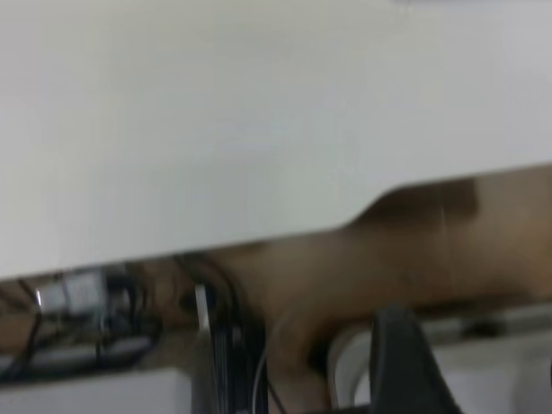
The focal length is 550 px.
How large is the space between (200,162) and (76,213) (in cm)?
10.0

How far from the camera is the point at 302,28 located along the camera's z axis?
1.405 feet

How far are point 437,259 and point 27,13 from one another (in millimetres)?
1046

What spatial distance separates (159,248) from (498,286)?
1057 millimetres

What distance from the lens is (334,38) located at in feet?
1.41

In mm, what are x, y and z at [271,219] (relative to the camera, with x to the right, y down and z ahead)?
(-4, 10, 423)

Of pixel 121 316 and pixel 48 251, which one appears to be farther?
pixel 121 316

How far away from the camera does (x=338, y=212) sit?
42.7 centimetres

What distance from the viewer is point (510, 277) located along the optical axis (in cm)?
127.8

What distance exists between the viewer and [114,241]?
417 mm

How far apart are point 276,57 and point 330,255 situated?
852 millimetres

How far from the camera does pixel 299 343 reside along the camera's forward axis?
123.1 centimetres

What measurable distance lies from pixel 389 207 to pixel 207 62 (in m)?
0.89

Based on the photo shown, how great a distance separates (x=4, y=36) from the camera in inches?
16.47

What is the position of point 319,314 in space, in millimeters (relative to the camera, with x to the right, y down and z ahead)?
(98, 243, 1236)

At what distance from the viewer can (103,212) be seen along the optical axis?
41.8cm

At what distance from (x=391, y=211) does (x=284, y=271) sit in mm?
280

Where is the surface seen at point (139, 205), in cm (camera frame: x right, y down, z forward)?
(-10.3, -0.1, 41.9)

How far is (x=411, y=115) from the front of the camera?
1.412 feet

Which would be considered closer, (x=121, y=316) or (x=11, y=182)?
(x=11, y=182)

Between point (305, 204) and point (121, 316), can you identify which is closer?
point (305, 204)
